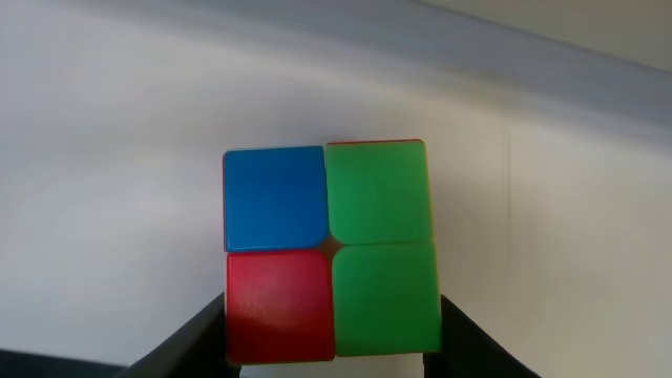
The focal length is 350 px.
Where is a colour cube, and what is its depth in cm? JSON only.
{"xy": [332, 281], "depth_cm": 7.9}
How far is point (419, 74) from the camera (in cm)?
19.1
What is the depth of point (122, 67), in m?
0.16
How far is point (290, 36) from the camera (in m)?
0.18
